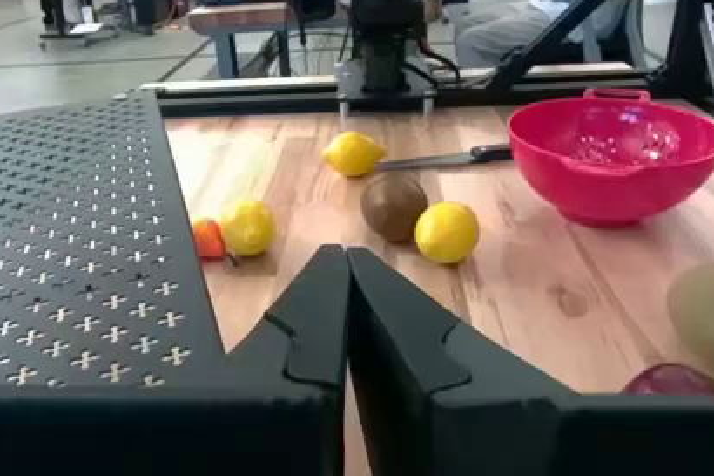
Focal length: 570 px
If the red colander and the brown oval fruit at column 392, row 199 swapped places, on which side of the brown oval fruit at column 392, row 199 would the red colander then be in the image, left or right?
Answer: left
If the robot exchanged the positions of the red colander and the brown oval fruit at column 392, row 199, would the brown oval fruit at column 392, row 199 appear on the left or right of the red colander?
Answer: right
